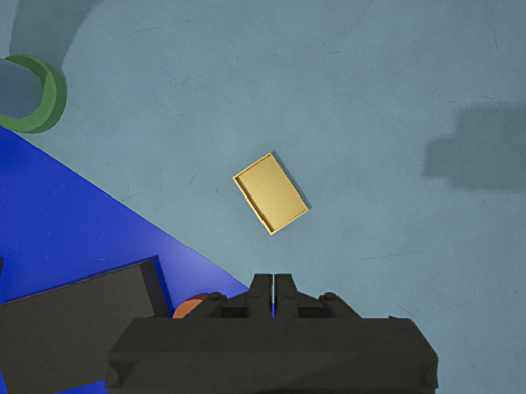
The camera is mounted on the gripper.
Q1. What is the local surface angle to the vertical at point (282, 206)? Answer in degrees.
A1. 90°

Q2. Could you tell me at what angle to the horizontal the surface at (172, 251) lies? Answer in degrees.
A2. 0°

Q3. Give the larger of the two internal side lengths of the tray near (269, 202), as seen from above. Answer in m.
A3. 0.07 m

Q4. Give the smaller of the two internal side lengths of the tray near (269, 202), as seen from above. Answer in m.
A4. 0.05 m

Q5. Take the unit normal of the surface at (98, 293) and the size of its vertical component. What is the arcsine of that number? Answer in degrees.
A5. 90°

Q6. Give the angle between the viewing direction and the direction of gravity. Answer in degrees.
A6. 9°

